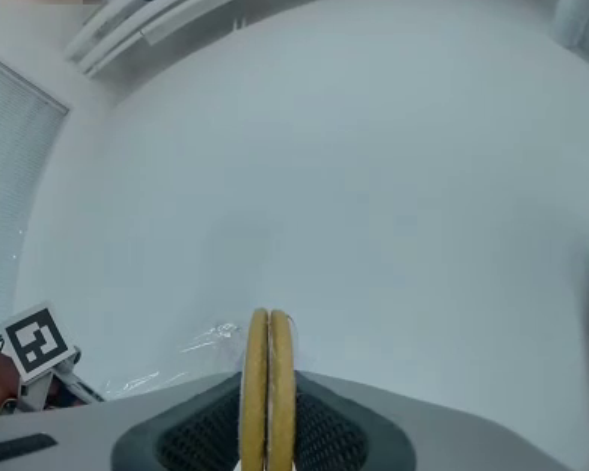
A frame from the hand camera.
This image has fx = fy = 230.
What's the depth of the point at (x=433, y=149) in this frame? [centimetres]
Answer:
58.3
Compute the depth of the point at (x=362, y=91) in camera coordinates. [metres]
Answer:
0.711
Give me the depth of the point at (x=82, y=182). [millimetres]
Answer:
1073
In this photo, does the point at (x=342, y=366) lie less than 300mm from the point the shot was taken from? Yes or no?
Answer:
No.
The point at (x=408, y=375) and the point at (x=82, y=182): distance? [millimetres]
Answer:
1833
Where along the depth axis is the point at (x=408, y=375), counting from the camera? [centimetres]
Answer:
42.8
